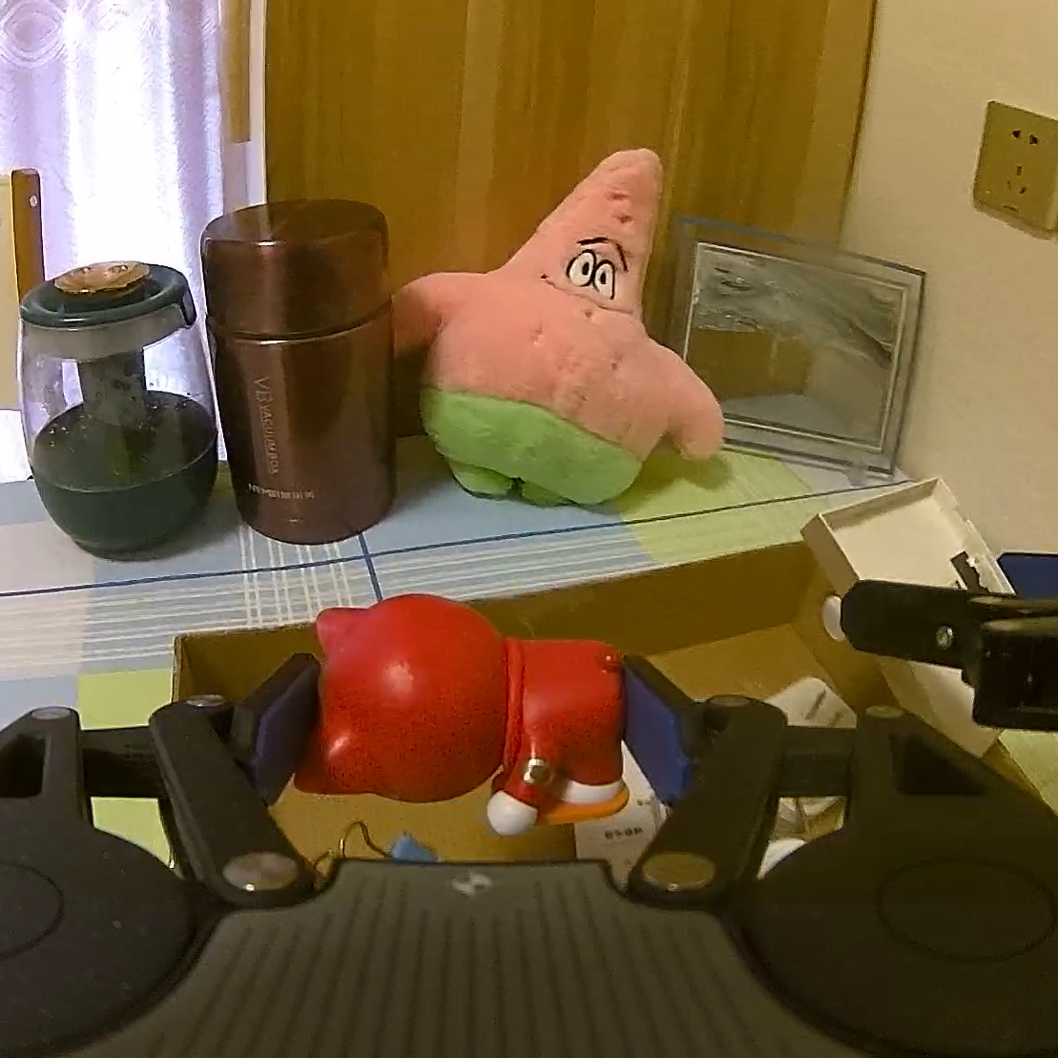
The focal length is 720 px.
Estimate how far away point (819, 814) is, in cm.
26.5
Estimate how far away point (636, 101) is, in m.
0.452
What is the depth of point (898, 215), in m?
0.504
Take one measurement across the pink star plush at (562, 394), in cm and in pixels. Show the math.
Real size ≈ 18.0 cm
Endpoints: (525, 242), (590, 505)
Size in the image = √((590 - 525)² + (505 - 242)²) = 271 px
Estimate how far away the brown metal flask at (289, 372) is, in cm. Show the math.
Real size ≈ 10.6 cm
Endpoints: (214, 377), (393, 367)
Size in the image = √((393 - 214)² + (377 - 367)²) = 179 px
Distance = focal length · real size / size in the image = 720 · 10.6 / 179 = 42.6 cm
